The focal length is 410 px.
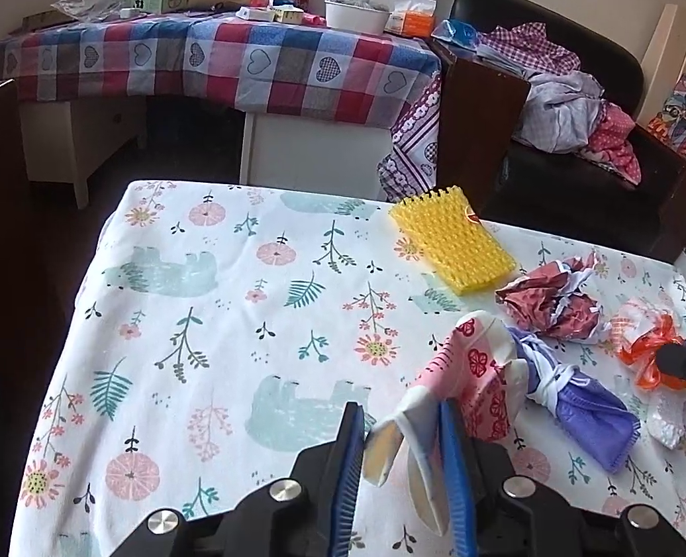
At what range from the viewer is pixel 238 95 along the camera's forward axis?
0.831 m

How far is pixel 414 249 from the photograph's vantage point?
275 mm

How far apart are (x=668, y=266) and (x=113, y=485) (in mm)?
499

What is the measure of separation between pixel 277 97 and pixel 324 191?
0.285 metres

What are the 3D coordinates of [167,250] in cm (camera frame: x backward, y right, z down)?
(-23.2, -10.7, -1.9)

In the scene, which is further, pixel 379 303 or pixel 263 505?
pixel 379 303

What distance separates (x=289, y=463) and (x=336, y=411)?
3.3 centimetres

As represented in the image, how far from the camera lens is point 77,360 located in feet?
0.522

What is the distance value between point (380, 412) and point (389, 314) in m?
0.064

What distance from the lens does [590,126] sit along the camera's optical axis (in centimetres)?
93.0

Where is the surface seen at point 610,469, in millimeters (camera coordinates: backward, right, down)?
(-161, 137, 99)

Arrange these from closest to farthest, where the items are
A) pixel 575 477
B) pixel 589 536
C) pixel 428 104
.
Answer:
pixel 589 536
pixel 575 477
pixel 428 104

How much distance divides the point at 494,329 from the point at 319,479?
10.8 cm

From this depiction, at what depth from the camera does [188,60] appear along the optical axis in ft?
2.556

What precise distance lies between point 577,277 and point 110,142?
1340 mm

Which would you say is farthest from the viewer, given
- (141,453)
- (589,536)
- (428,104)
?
(428,104)

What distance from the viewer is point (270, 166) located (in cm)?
100.9

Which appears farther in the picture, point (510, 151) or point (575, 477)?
point (510, 151)

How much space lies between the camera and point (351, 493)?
0.082m

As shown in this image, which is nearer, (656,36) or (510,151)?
(510,151)

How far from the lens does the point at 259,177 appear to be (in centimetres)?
103.2

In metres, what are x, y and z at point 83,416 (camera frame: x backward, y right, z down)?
(-0.142, -0.114, 0.055)

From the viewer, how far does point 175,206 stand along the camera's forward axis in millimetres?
257
